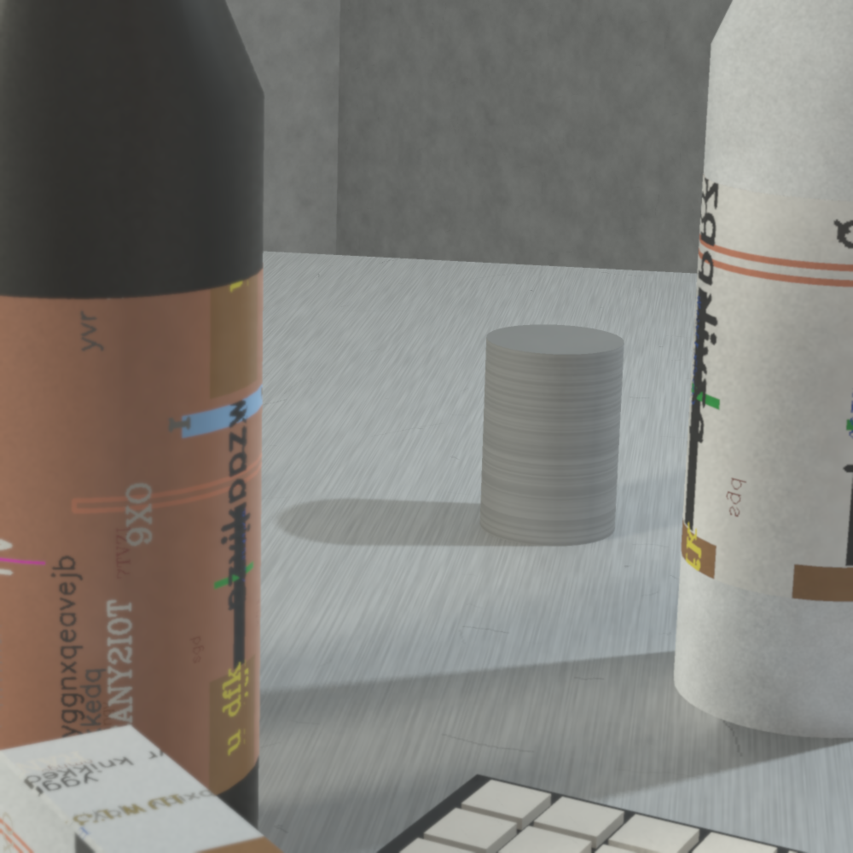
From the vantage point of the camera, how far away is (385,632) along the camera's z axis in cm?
68.6

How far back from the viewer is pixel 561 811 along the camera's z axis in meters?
0.522

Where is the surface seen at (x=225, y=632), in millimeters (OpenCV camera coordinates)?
(-42, 43, 464)

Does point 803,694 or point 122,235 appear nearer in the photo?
point 122,235

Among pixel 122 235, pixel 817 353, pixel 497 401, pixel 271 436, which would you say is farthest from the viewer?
pixel 271 436

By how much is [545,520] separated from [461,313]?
0.395 m

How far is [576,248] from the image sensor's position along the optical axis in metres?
4.371

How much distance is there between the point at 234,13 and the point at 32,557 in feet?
14.102

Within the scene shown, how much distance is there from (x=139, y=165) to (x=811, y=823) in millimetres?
253

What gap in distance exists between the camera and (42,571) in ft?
1.450

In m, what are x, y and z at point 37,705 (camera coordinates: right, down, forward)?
(-0.079, 0.057, 0.449)

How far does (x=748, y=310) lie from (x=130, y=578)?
21.8 centimetres

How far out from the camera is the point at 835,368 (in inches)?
23.12

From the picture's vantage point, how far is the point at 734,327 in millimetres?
600

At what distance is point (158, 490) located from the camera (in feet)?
1.454

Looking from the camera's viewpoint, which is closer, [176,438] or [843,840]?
[176,438]

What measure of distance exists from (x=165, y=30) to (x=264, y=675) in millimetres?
267

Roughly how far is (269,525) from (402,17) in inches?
156.53

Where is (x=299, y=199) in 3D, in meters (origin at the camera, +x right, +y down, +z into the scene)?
(-0.278, -0.499, 4.852)

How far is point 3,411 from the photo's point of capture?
0.435 m

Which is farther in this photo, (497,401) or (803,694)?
(497,401)

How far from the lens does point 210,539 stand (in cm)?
45.4

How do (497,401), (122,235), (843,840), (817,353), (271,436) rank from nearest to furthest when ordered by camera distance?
(122,235) → (843,840) → (817,353) → (497,401) → (271,436)
